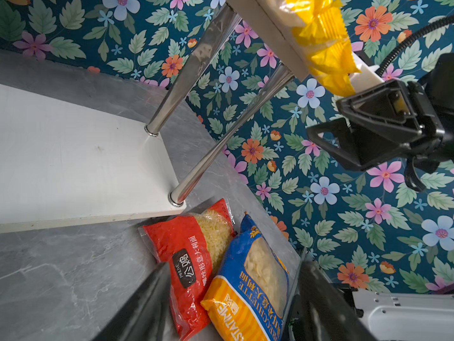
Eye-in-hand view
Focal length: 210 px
(1) Does the hand have to go higher or lower in its camera image to point at the yellow plastic PASTATIME spaghetti pack at 244,301?
Solution: Down, in the image.
(2) remaining TCP advance to the yellow plastic PASTATIME spaghetti pack at 244,301? Measure in cm.
Solution: 14.0 cm.
(3) In tool terms, how much left/right and up/down until the tool tip points at the chrome leg at 282,77? Measure in cm.
Solution: 5.9 cm right and 4.7 cm up, roughly.
(4) Could you estimate how far the red macaroni bag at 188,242 is from the fingertips of the gripper? Measure in cm.
Solution: My estimate: 28.6 cm.
